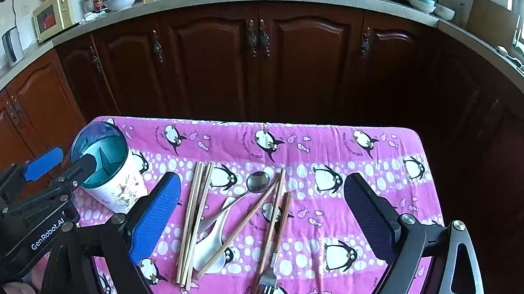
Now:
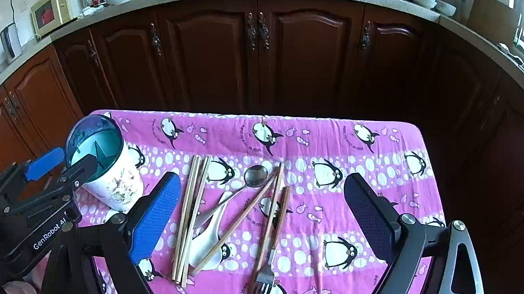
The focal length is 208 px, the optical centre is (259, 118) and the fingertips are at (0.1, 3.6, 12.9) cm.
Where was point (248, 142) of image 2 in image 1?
[250, 148]
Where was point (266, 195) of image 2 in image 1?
[268, 200]
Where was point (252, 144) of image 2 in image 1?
[254, 151]
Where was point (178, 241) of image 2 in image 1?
[182, 245]
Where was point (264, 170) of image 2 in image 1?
[266, 176]
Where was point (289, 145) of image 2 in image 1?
[290, 152]
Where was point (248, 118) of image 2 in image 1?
[250, 125]
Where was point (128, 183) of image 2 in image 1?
[133, 189]
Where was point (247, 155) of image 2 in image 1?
[249, 162]
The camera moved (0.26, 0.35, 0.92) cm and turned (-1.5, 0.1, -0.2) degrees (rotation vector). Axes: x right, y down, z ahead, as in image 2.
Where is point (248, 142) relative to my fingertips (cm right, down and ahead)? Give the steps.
In image 1: (250, 148)
Lens distortion: small
With the camera's turn undone = (250, 148) rotated by (1.5, -0.1, 0.2) degrees = (250, 142)
Disparity in x = 250 - 248 = 2 px, too small to triangulate
Estimated depth ≈ 37.5 cm
Right of the camera = (x - centre x) * depth / focal length = (248 - 259) * 37.5 / 208 = -2.0 cm
Down from the camera = (y - centre y) * depth / focal length = (142 - 118) * 37.5 / 208 = 4.3 cm
From the fingertips = (right, down, depth) - fingertips = (-2.0, 4.3, 37.5) - (0.1, 3.6, 12.9) = (-2.1, 0.7, 24.6) cm
Between the fingers? no
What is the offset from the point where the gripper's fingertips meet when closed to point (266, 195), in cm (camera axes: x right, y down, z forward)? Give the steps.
In image 1: (268, 200)
Lens distortion: small
With the camera's turn undone = (268, 200) rotated by (1.5, -0.1, 0.2) degrees = (267, 194)
Disparity in x = 267 - 266 = 1 px, too small to triangulate
Estimated depth ≈ 32.4 cm
Right of the camera ≈ 1.2 cm
Down from the camera ≈ 12.7 cm
From the fingertips = (right, down, depth) - fingertips = (1.2, 12.7, 32.4) - (0.1, 3.6, 12.9) = (1.1, 9.1, 19.5) cm
Between the fingers? no
